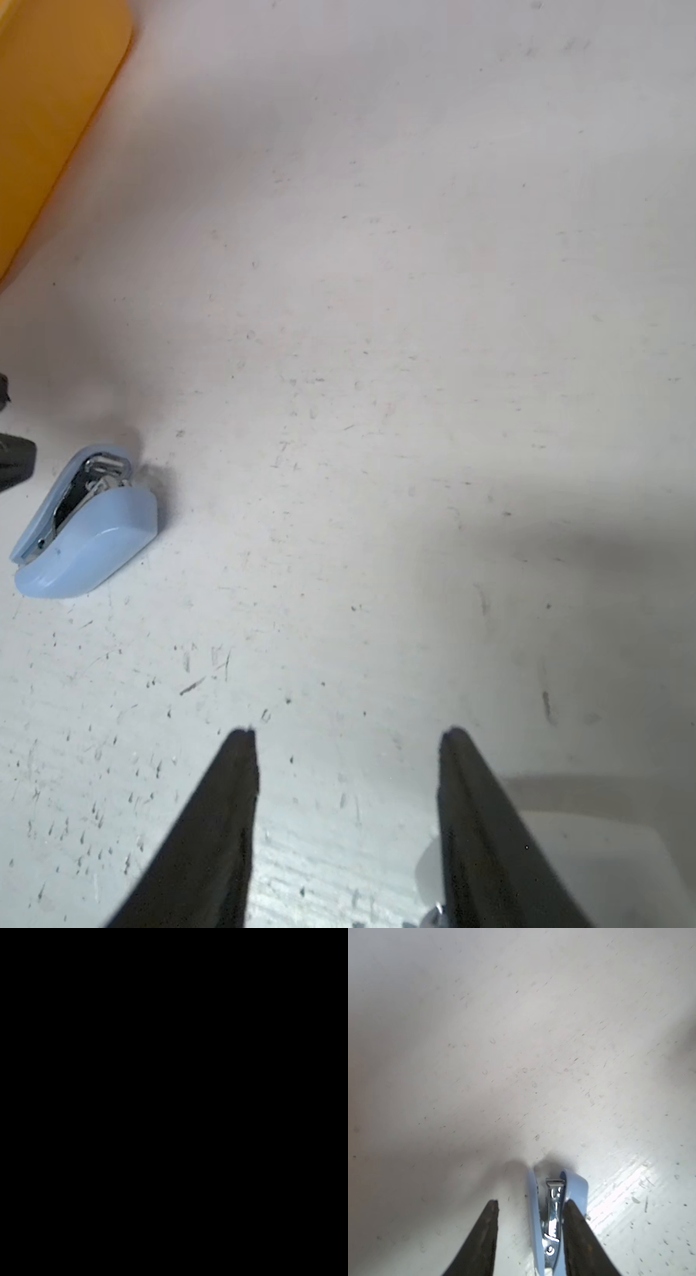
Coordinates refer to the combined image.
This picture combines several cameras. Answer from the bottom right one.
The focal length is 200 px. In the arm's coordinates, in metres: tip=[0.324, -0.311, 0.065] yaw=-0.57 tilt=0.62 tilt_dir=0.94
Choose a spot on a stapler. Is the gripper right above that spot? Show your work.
Stapler: at (549, 1217)
Going straight down, the gripper lands at: (524, 1181)
Gap right in the picture: about 0.017 m
Gap up in the picture: about -0.019 m
Picture right, in the arm's axes = (cos(yaw), sin(yaw)) = (cos(-0.57), sin(-0.57)) = (0.842, -0.540)
Picture up, in the arm's axes = (-sin(yaw), cos(yaw)) = (0.540, 0.842)
Move = gap right * picture right + gap up * picture up = 0.017 * (0.842, -0.540) + (-0.019) * (0.540, 0.842) = (0.004, -0.025) m
Target = tip + move = (0.324, -0.311) + (0.004, -0.025) = (0.328, -0.336) m
Distance to move = sqrt(0.004^2 + (-0.025)^2) = 0.025 m
Lined up (within 0.02 m)? 0.025 >= 0.02, so no
